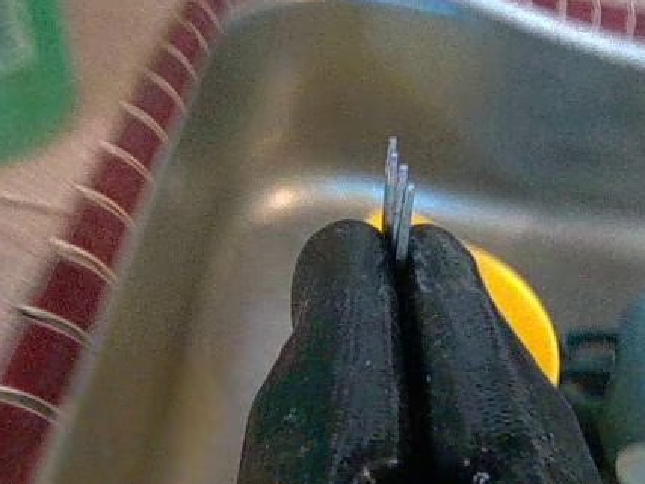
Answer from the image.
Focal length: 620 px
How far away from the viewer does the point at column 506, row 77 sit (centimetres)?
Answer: About 32.5 centimetres.
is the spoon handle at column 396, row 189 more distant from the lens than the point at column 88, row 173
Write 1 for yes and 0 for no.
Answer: 0
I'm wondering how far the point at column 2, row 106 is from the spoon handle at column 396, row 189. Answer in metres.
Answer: Estimated: 0.117 metres.
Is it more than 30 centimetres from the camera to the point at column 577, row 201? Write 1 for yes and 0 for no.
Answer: 1
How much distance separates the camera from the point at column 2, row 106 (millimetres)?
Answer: 161 millimetres or so.
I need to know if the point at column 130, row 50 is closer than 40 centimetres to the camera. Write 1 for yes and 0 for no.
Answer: 1
